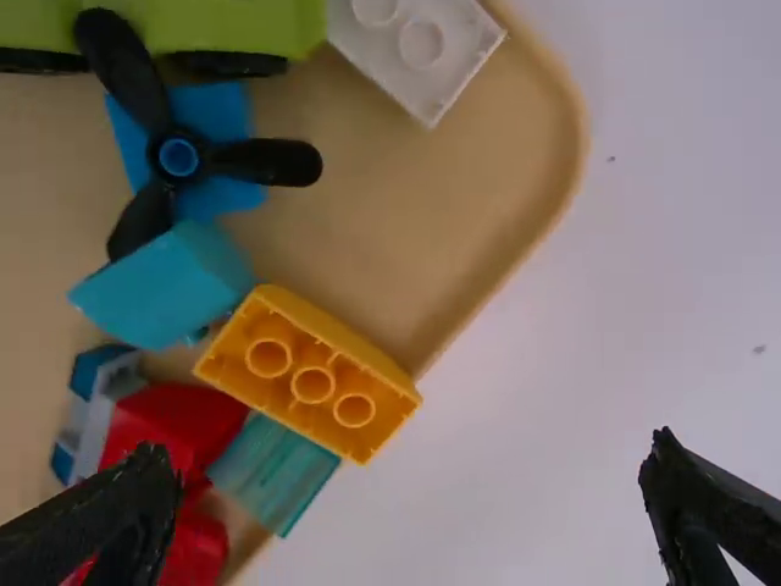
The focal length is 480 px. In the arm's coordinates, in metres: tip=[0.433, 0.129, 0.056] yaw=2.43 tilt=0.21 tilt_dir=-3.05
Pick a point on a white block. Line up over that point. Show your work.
White block: pixel (421, 55)
Where the gripper would land: (372, 340)
Gap right in the image ≈ 0.015 m
Gap up in the image ≈ 0.085 m
Image right, in the arm's axes = (cos(yaw), sin(yaw)) = (cos(2.43), sin(2.43)) = (-0.757, 0.653)
Image up, in the arm's axes = (-sin(yaw), cos(yaw)) = (-0.653, -0.757)
Move = gap right × image right + gap up × image up = 0.015 × (-0.757, 0.653) + 0.085 × (-0.653, -0.757) = (-0.067, -0.055) m
Target = tip + move = (0.433, 0.129) + (-0.067, -0.055) = (0.366, 0.074) m
Length of the move = √((-0.067)² + (-0.055)²) = 0.087 m
Already lined up (within 0.02 m)? 0.087 ≥ 0.02, so no
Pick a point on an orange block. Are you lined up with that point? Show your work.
Orange block: pixel (311, 372)
Where the gripper would land: (372, 340)
Gap right in the image ≈ -0.020 m
Gap up in the image ≈ -0.007 m
Image right, in the arm's axes = (cos(yaw), sin(yaw)) = (cos(2.43), sin(2.43)) = (-0.757, 0.653)
Image up, in the arm's axes = (-sin(yaw), cos(yaw)) = (-0.653, -0.757)
Move = gap right × image right + gap up × image up = -0.020 × (-0.757, 0.653) + (-0.007) × (-0.653, -0.757) = (0.020, -0.008) m
Target = tip + move = (0.433, 0.129) + (0.020, -0.008) = (0.453, 0.121) m
Length of the move = √(0.020² + (-0.008)²) = 0.022 m
Lined up (within 0.02 m)? 0.022 ≥ 0.02, so no
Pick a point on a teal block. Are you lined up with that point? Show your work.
Teal block: pixel (160, 294)
Where the gripper would land: (372, 340)
Gap right in the image ≈ -0.058 m
Gap up in the image ≈ 0.026 m
Image right, in the arm's axes = (cos(yaw), sin(yaw)) = (cos(2.43), sin(2.43)) = (-0.757, 0.653)
Image up, in the arm's axes = (-sin(yaw), cos(yaw)) = (-0.653, -0.757)
Move = gap right × image right + gap up × image up = -0.058 × (-0.757, 0.653) + 0.026 × (-0.653, -0.757) = (0.027, -0.058) m
Target = tip + move = (0.433, 0.129) + (0.027, -0.058) = (0.460, 0.071) m
Length of the move = √(0.027² + (-0.058)²) = 0.064 m
Lined up (within 0.02 m)? 0.064 ≥ 0.02, so no
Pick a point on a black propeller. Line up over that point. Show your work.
Black propeller: pixel (262, 162)
Where the gripper would land: (372, 340)
Gap right in the image ≈ -0.028 m
Gap up in the image ≈ 0.058 m
Image right, in the arm's axes = (cos(yaw), sin(yaw)) = (cos(2.43), sin(2.43)) = (-0.757, 0.653)
Image up, in the arm's axes = (-sin(yaw), cos(yaw)) = (-0.653, -0.757)
Move = gap right × image right + gap up × image up = -0.028 × (-0.757, 0.653) + 0.058 × (-0.653, -0.757) = (-0.017, -0.062) m
Target = tip + move = (0.433, 0.129) + (-0.017, -0.062) = (0.416, 0.067) m
Length of the move = √((-0.017)² + (-0.062)²) = 0.064 m
Already lined up (within 0.02 m)? 0.064 ≥ 0.02, so no
